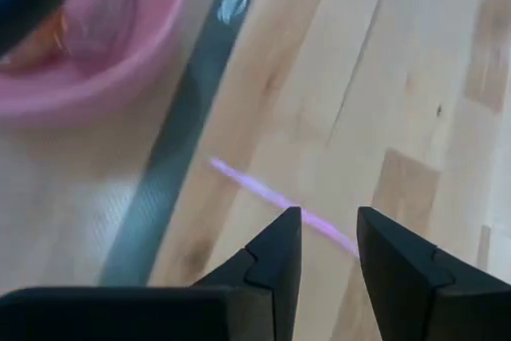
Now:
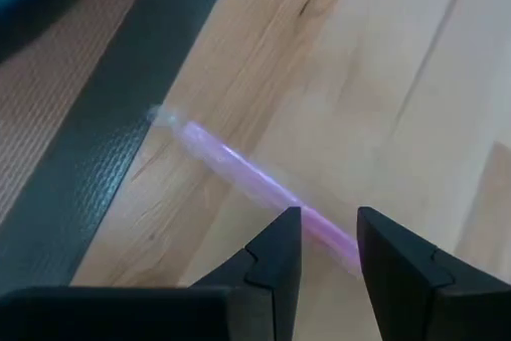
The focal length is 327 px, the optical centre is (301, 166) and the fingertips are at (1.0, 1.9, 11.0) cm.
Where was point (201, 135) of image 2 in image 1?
[219, 163]
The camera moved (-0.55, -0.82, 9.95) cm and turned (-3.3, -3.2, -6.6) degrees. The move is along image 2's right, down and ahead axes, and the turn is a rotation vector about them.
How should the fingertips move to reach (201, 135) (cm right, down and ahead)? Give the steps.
Match in image 1: (219, 163)
Lens distortion: small
Without the rotation = (219, 163) rotated by (3.3, 3.2, 6.6) degrees = (240, 136)
Shift in x = 240 - 201 = 39 px
Pixels from centre = 240 - 301 = -61 px
Depth = (focal length * move right - pixels from centre * move ahead) / shift = (327 * (-0.55) - (-61) * 9.95) / 39 = (-179.85 - (-606.95)) / 39 = 427.1 / 39 = 11.0 cm
Right of the camera = (x - centre x) * depth / focal length = (201 - 301) * 11.0 / 327 = -3.4 cm
Down from the camera = (y - centre y) * depth / focal length = (135 - 166) * 11.0 / 327 = -1.0 cm
From the fingertips = (right, down, depth) - fingertips = (-3.4, -1.0, 11.0) - (1.0, 1.9, 11.0) = (-4.4, -2.9, 0.0) cm
Between the fingers? no
